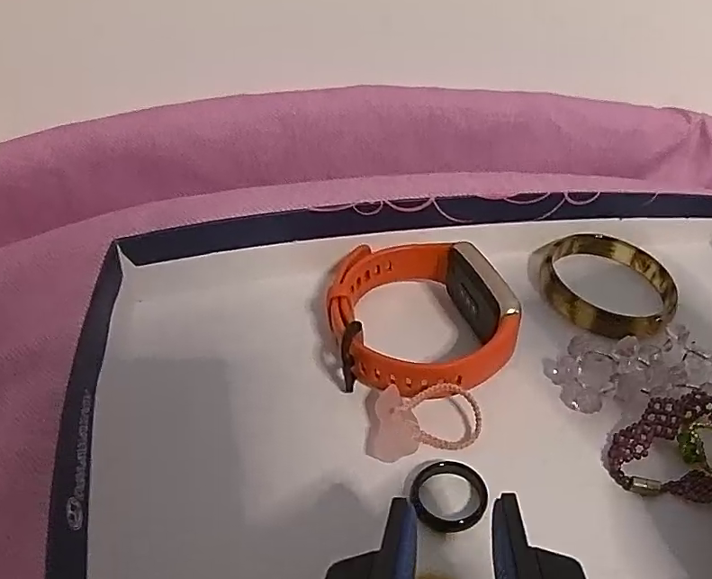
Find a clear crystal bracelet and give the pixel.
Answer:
(635, 369)

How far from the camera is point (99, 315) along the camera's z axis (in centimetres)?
17.8

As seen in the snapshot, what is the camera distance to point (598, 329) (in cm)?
19.7

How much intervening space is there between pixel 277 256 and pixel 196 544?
115 millimetres

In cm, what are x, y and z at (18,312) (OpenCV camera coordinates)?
(-14.5, 0.4, 20.5)

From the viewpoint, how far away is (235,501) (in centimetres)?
14.8

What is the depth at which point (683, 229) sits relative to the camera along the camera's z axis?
0.24 meters

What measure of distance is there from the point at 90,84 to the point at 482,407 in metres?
0.26

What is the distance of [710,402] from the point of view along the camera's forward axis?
0.528 ft

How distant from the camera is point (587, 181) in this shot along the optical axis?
0.811ft

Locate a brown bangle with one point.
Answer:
(604, 288)

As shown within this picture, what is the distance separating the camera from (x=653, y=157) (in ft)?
0.99

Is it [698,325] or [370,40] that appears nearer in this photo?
[698,325]

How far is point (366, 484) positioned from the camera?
15.2cm

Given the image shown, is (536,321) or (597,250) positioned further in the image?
(597,250)

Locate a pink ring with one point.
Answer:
(424,419)

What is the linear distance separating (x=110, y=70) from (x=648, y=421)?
0.977ft

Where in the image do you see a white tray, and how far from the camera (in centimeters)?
(230, 477), 15.4 centimeters

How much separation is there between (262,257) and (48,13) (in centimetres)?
18.7

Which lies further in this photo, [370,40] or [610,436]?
[370,40]

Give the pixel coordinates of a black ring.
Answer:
(451, 500)

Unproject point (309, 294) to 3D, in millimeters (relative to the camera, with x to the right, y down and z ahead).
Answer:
(-18, 1, 214)

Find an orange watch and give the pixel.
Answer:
(419,324)
